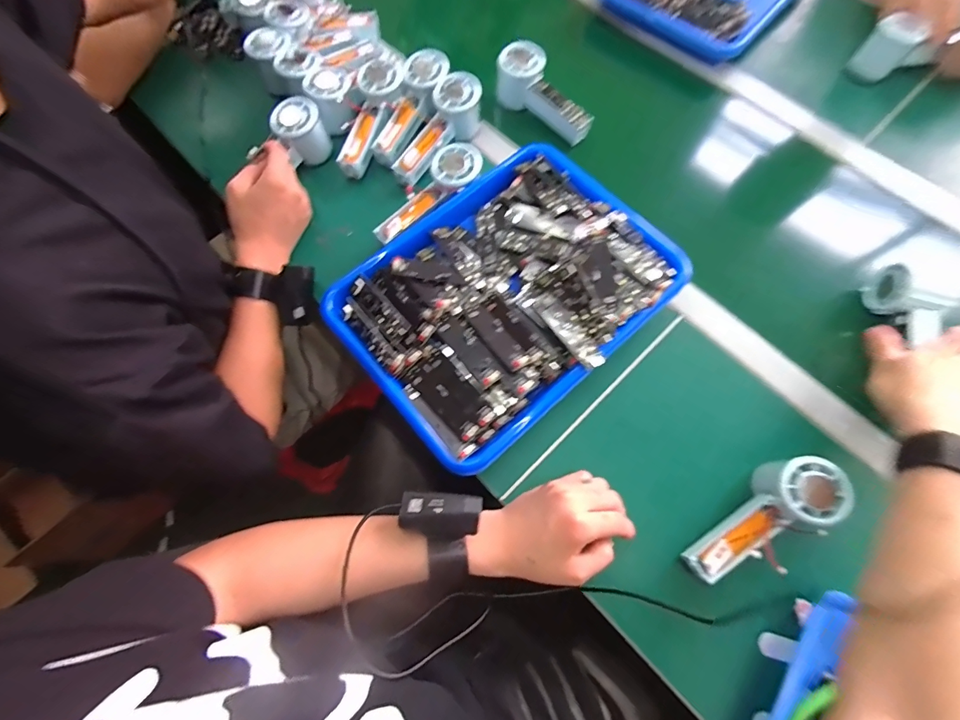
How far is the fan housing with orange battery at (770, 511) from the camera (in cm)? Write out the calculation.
Opposite edges: (680, 555), (849, 478)
Physical span ~ 17.2 cm
Apparent span = sqrt((849 - 680)**2 + (555 - 478)**2) = 186 px
Focal length ~ 410 px
Depth = focal length * physical span / apparent span = 410 * 17.2 / 186 = 37.9 cm
